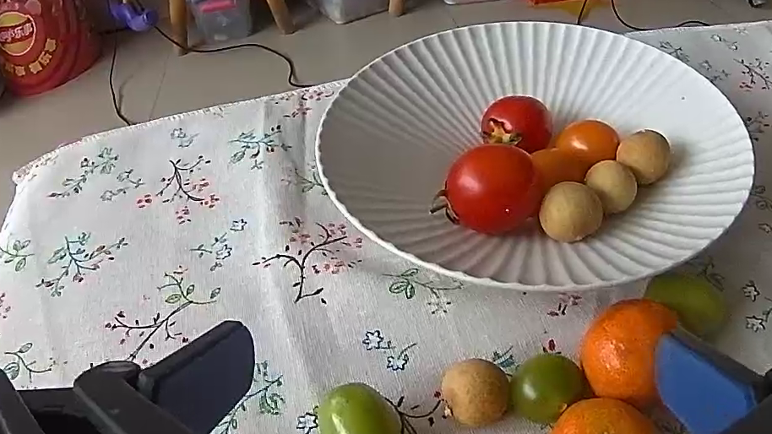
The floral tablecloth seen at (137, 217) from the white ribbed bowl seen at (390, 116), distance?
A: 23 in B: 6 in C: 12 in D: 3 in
B: 6 in
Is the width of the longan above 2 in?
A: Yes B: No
B: No
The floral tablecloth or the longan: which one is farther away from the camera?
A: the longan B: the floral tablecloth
B: the floral tablecloth
